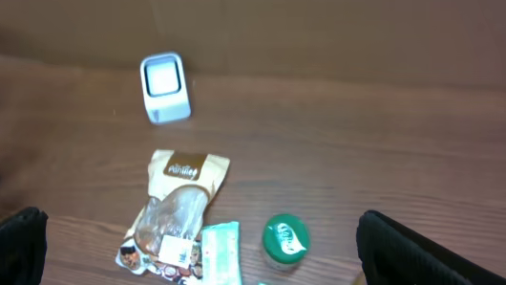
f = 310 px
the brown Pantree pouch @ 185,174 observed depth (centimetres): 56.3
point-to-point distance the green packet @ 219,235–the white label @ 175,252 (centimetres): 7.5
the white label @ 175,252 width across (centimetres): 4.9
camera range to the white label @ 175,252 (centimetres): 48.3
